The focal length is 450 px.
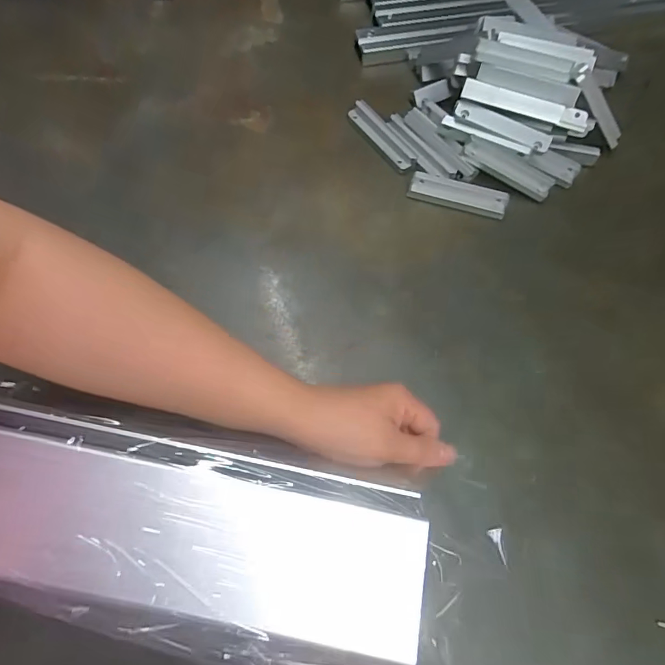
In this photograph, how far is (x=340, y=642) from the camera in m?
0.240

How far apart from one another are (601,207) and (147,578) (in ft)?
1.724

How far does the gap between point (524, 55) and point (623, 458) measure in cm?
39.6

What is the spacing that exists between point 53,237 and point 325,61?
1.435ft

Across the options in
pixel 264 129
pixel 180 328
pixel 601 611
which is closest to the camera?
pixel 180 328

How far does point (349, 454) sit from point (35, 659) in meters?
0.269

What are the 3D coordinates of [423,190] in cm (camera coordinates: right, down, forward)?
(9.4, -14.7, 46.9)

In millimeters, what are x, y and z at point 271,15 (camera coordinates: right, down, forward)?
(-79, -415, 595)

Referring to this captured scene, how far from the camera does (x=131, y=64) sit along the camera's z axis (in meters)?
0.540

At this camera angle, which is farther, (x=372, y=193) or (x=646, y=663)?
(x=372, y=193)

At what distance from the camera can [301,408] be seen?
302 mm

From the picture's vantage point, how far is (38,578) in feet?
0.783

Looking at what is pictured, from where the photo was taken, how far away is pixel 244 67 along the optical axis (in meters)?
0.538

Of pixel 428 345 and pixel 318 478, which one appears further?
pixel 428 345

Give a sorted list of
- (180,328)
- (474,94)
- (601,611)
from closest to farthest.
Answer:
(180,328)
(601,611)
(474,94)

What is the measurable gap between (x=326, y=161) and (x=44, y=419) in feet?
1.209

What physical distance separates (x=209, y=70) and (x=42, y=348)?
0.432 meters

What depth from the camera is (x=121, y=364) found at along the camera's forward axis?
277 millimetres

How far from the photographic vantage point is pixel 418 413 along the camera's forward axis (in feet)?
1.063

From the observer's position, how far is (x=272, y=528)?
0.259 m

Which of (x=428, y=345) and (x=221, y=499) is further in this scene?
(x=428, y=345)

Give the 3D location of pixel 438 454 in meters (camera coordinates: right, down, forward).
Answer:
(0.075, 0.086, 0.322)

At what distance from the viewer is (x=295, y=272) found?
436 mm
